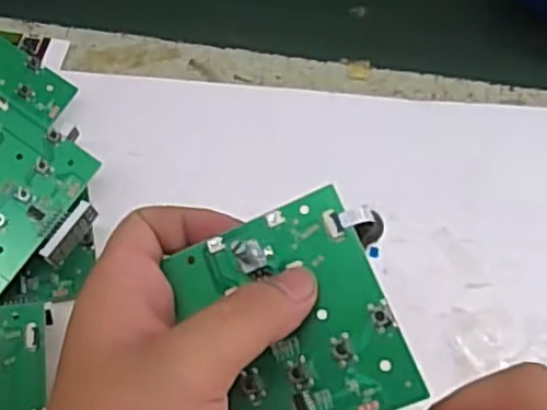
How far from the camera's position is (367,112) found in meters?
0.43

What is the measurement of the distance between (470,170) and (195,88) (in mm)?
157

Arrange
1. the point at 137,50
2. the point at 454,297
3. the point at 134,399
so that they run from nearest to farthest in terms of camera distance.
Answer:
the point at 134,399 < the point at 454,297 < the point at 137,50

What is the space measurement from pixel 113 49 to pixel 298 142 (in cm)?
12.7

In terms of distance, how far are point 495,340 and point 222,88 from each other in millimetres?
194

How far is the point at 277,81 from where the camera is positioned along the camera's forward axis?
43.7cm

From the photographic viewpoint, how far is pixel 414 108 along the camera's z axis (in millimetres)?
426

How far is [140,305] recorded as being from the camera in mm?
256

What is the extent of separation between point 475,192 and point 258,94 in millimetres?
129

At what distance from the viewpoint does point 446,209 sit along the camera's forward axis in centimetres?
40.0

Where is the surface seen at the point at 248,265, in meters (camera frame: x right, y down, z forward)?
(-0.010, 0.022, 0.273)

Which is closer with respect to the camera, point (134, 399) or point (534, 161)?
point (134, 399)

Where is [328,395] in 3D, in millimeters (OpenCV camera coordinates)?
(17, 64, 262)

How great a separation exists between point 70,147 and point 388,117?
180mm

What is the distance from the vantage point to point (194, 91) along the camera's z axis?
0.42 metres

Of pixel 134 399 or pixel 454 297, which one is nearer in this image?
pixel 134 399

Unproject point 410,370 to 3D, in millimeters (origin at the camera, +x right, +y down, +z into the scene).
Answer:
(43, 54, 259)

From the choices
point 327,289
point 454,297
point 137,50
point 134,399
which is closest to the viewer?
point 134,399

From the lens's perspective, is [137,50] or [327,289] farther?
[137,50]

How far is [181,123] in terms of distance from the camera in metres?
0.41

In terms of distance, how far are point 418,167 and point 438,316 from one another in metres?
0.08

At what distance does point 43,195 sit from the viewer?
0.35 m

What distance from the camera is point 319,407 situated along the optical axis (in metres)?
0.26
